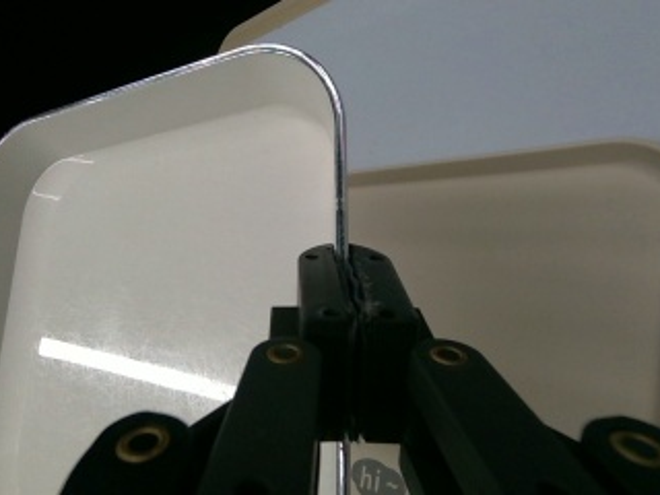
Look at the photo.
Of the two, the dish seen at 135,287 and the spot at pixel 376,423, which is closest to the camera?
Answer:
The spot at pixel 376,423.
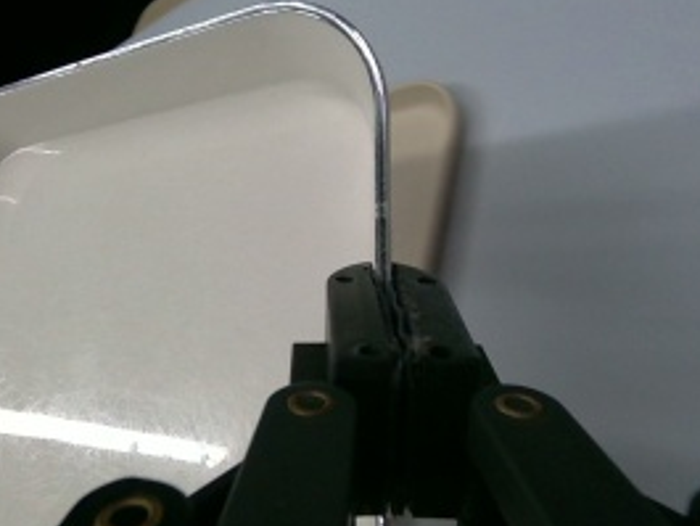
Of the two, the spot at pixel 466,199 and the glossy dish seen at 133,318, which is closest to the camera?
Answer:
The glossy dish seen at 133,318.
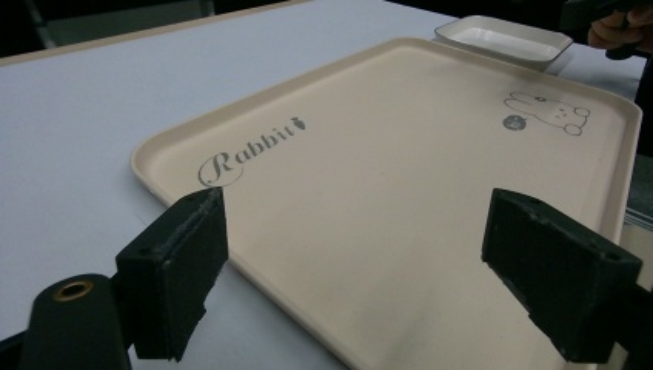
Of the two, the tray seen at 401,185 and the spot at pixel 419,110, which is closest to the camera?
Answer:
The tray seen at 401,185.
